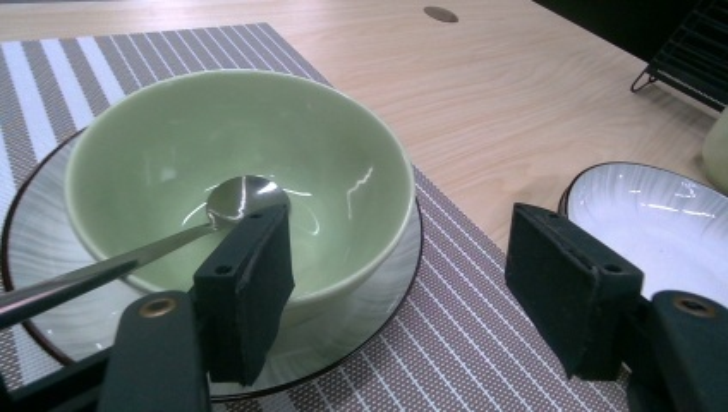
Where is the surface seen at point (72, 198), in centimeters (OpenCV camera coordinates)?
(-8.8, -0.2, 11.2)

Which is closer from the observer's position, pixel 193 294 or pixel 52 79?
pixel 193 294

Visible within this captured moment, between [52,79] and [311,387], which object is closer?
[311,387]

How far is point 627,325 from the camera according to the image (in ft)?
0.218

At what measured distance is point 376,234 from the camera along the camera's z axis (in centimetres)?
15.3

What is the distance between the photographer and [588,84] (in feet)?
1.450

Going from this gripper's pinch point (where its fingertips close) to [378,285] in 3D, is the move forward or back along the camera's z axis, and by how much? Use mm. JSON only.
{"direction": "forward", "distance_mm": 67}

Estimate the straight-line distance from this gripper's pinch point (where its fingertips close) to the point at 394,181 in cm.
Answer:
5.0

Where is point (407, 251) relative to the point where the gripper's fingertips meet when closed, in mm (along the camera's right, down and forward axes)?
(11, 16, 72)

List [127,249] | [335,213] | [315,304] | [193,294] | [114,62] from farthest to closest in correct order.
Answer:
[114,62] > [335,213] > [127,249] > [315,304] > [193,294]

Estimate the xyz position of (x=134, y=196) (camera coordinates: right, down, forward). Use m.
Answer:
(-0.092, -0.003, 0.150)

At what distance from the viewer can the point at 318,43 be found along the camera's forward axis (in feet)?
1.207

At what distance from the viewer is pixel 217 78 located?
0.568 ft

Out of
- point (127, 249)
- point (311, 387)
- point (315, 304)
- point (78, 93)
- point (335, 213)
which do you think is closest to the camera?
point (315, 304)

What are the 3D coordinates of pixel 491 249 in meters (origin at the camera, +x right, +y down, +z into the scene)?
(0.081, 0.028, 0.233)

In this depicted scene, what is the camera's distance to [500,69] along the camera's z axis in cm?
41.7

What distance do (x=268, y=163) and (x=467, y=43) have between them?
1.151ft

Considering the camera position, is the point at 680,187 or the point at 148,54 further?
the point at 148,54

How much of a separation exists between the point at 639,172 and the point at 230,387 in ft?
0.941

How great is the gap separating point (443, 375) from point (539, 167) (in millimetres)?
202

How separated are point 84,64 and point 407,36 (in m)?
0.311

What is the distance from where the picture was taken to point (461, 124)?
1.060 feet

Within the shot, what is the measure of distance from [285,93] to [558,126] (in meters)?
0.289

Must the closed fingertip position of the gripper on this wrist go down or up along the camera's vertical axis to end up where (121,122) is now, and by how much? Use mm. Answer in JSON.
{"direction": "up", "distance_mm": 39}

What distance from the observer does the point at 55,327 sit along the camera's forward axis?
12.9 centimetres

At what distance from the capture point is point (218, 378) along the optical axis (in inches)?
2.75

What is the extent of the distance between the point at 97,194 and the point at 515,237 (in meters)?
0.134
